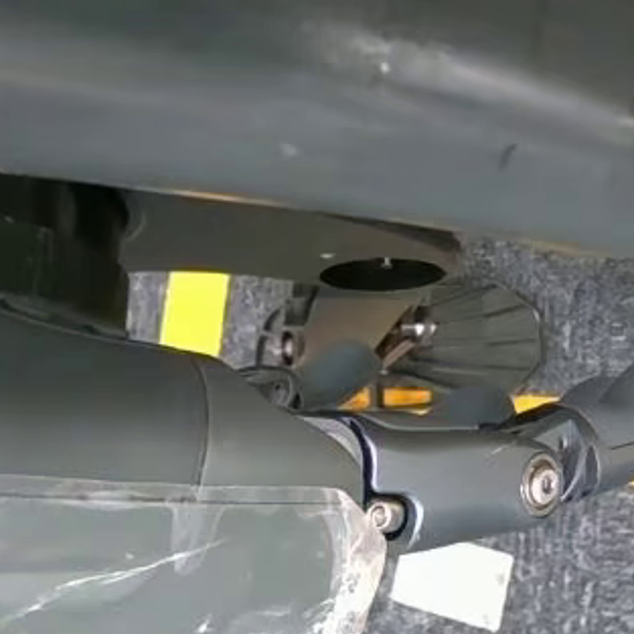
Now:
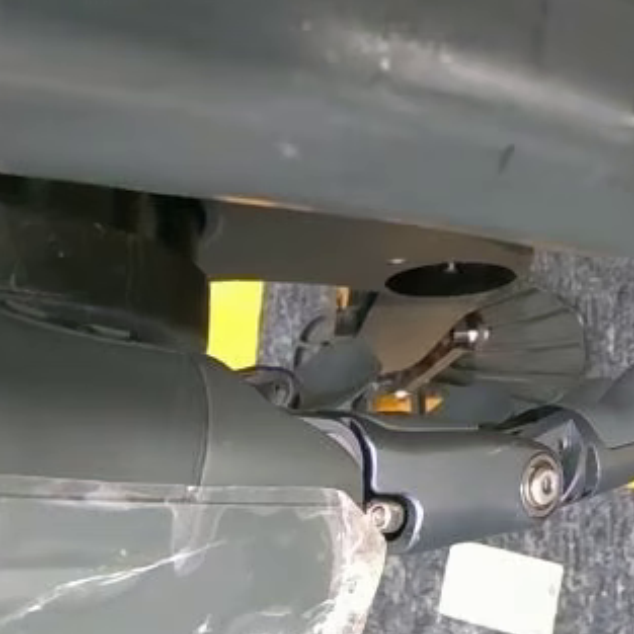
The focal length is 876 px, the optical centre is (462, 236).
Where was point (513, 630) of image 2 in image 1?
[463, 618]
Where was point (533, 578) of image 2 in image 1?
[482, 566]
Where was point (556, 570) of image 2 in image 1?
[505, 559]
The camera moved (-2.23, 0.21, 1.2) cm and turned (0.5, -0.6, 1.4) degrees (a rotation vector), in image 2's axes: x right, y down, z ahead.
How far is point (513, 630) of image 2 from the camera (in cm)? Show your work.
Match in image 1: (463, 618)
Lens distortion: small
With the camera's turn undone = (463, 618) rotated by (-0.5, 0.6, -1.4) degrees = (482, 627)
Parallax in x = 482 - 513 = -31 px
Pixels from centre = 482 - 462 = 20 px
Depth = (focal length * move right - pixels from centre * move ahead) / parallax = (876 * (-2.23) - 20 * 1.2) / (-31) = (-1953.48 - 24) / (-31) = -1977.48 / (-31) = 63.8 cm
